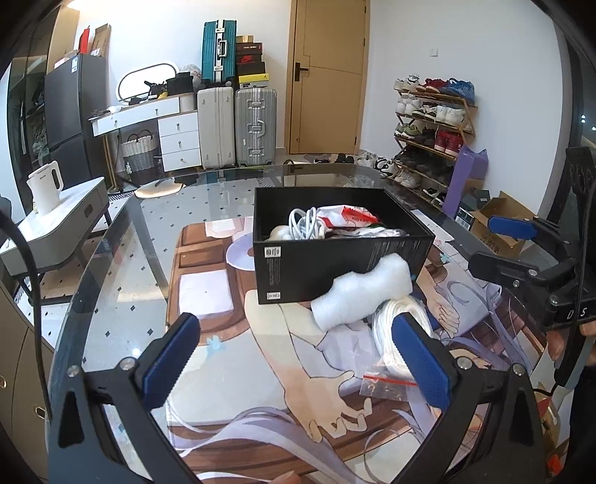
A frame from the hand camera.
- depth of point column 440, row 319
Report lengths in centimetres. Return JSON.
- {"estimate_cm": 20.5}
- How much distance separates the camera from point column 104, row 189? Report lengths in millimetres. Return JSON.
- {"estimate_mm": 876}
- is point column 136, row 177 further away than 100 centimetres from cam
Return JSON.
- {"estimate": true}
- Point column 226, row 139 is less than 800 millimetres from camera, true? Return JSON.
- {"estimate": false}
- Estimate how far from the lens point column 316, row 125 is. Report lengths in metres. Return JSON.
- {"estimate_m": 2.270}
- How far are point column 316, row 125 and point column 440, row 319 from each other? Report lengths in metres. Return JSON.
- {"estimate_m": 2.510}
